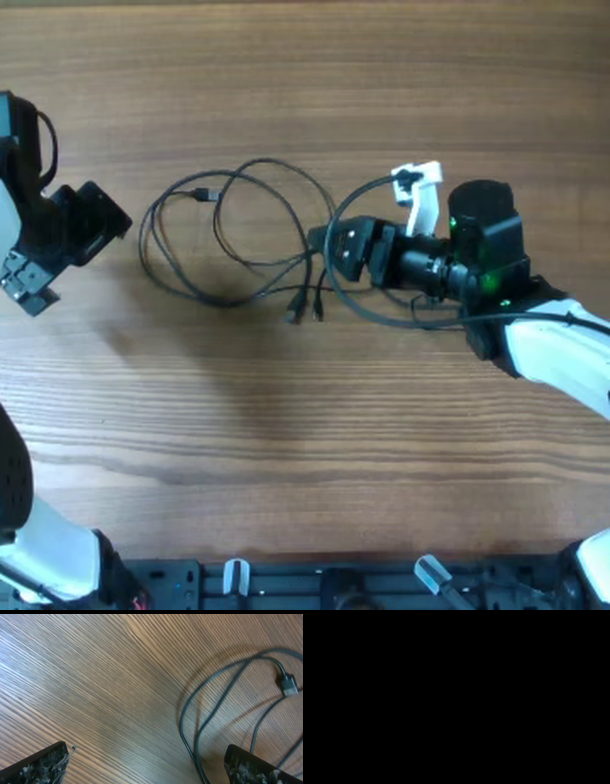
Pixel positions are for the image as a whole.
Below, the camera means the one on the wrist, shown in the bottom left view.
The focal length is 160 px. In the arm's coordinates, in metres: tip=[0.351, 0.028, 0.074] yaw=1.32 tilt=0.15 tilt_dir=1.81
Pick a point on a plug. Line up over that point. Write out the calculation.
Plug: pixel (288, 684)
Going straight down, the gripper lands at: (137, 694)
Error right in the picture ≈ 0.169 m
Error up in the picture ≈ 0.010 m
Picture right, in the arm's axes = (cos(yaw), sin(yaw)) = (cos(1.32), sin(1.32)) = (0.248, 0.969)
Picture up, in the arm's axes = (-sin(yaw), cos(yaw)) = (-0.969, 0.248)
Move = error right · picture right + error up · picture up = 0.169 · (0.248, 0.969) + 0.010 · (-0.969, 0.248) = (0.032, 0.166) m
Target = tip + move = (0.351, 0.028) + (0.032, 0.166) = (0.383, 0.194) m
Length of the move = √(0.032² + 0.166²) = 0.169 m
Lined up already (within 0.02 m)? 0.169 ≥ 0.02, so no
